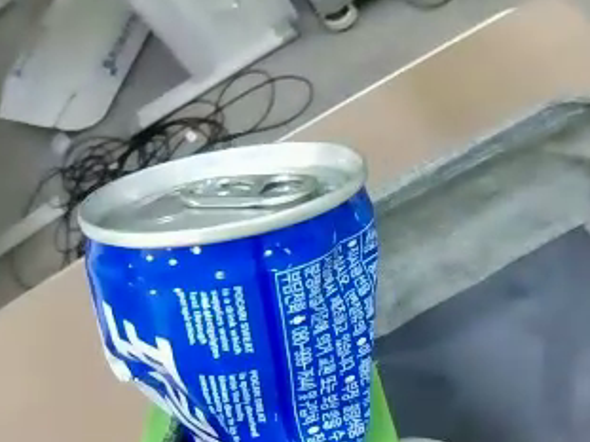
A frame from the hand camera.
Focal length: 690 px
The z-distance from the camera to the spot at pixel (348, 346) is 11.0 centimetres.
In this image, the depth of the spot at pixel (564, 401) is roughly 34.0 centimetres.
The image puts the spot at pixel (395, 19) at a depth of 150.9 centimetres.
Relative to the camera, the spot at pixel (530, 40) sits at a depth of 44.2 centimetres.
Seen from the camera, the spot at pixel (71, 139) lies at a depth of 171.7 centimetres.
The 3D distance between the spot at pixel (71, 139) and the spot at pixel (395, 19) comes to 87.2 centimetres.
